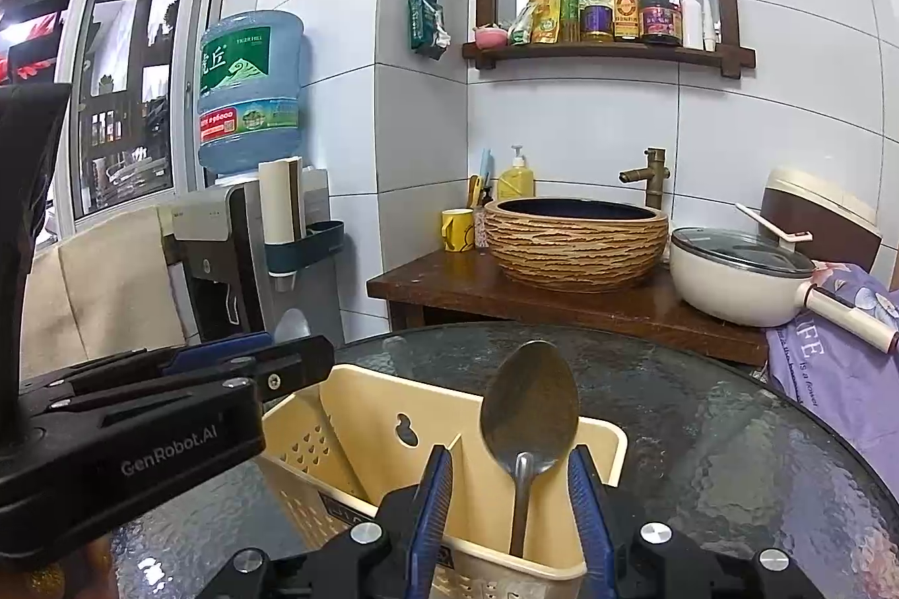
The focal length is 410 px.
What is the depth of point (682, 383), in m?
0.467
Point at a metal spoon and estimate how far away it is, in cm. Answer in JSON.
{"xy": [530, 414], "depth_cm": 16.2}
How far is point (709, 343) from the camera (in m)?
0.593
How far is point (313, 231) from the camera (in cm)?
75.3
